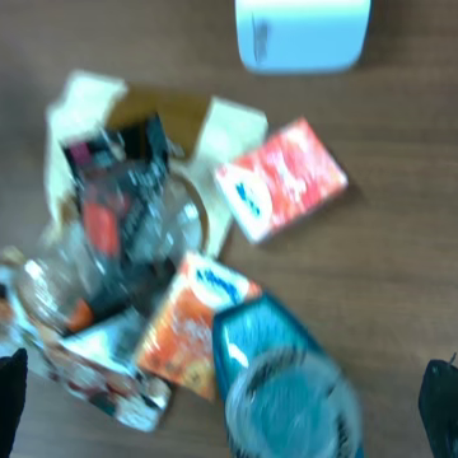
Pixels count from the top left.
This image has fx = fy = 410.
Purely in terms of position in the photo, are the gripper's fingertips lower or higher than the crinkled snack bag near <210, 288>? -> lower
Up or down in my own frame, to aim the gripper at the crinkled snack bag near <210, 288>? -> down
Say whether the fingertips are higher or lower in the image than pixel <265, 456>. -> higher
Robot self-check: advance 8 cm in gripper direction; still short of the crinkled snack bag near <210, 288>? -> yes
